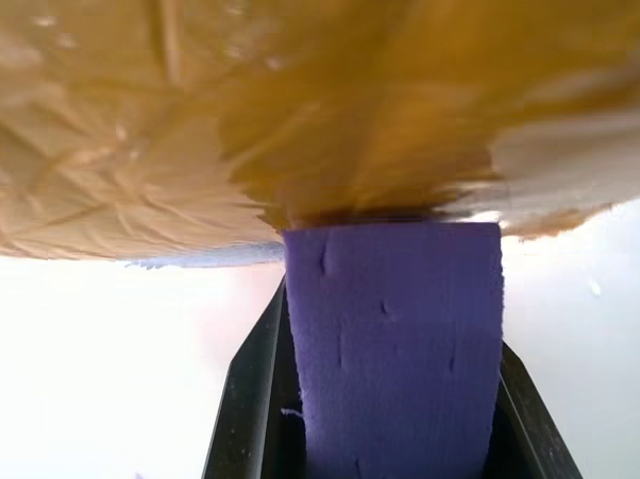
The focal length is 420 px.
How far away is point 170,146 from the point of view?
0.050 meters

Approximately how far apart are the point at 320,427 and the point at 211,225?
1.53 inches

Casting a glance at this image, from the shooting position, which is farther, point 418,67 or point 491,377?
point 491,377

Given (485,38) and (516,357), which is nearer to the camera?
(485,38)

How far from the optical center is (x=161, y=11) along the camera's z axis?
33 mm

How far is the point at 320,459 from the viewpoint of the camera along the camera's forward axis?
0.198 ft

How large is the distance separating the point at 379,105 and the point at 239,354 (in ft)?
0.161

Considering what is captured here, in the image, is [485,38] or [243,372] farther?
[243,372]

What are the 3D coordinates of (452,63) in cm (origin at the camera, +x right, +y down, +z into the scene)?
(1.2, -1.6, 3.8)

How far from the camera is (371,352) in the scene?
2.25 inches

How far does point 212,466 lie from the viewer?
2.30 inches

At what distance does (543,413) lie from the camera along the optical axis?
6.6cm

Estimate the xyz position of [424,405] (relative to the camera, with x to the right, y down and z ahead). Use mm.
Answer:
(14, 23, 58)

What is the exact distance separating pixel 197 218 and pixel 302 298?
0.086 ft

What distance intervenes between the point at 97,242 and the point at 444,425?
73 mm

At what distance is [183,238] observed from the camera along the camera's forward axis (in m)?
0.083

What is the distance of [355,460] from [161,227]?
52mm

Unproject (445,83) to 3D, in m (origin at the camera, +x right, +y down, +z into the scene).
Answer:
(0.012, -0.015, 0.040)

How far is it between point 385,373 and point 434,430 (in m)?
0.011

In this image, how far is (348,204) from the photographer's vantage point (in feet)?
0.209

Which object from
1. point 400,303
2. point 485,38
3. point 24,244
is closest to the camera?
point 485,38

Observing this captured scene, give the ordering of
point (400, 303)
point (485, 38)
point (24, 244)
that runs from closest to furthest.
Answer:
point (485, 38) → point (400, 303) → point (24, 244)

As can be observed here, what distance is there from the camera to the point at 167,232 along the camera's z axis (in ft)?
0.262
